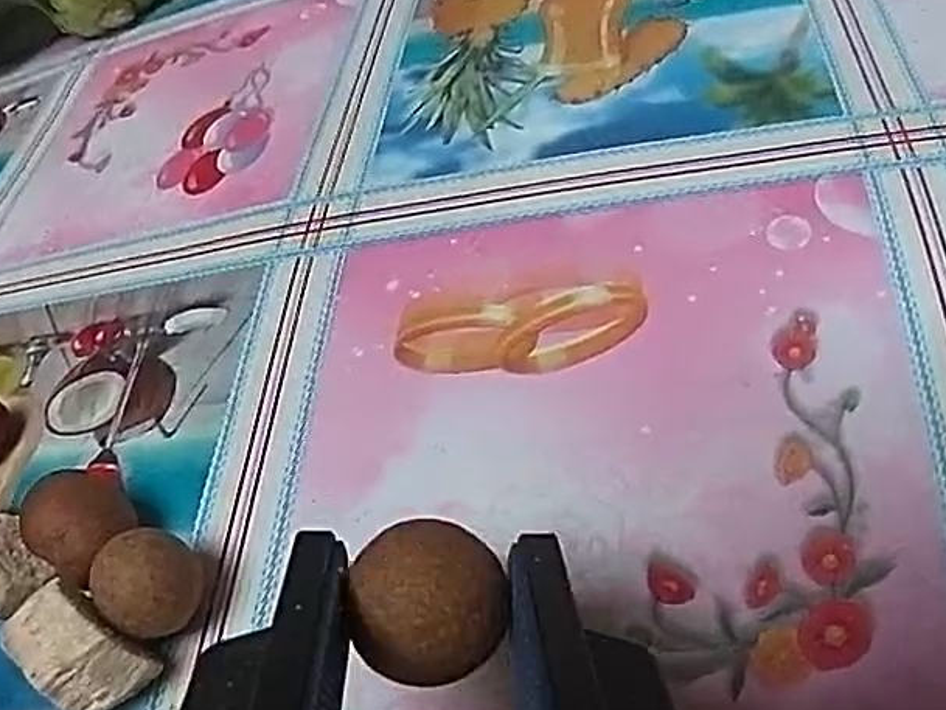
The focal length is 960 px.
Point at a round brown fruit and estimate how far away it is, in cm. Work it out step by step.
Pixel: (423, 583)
Edge pixels: (427, 519), (427, 685)
Size in pixels = 685 - 519 = 166 px
True size ~ 2.1 cm
Distance = focal length * true size / size in pixels = 960 * 2.1 / 166 = 12.1 cm
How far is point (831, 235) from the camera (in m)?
0.190
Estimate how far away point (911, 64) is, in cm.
21.7
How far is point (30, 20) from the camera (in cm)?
40.7
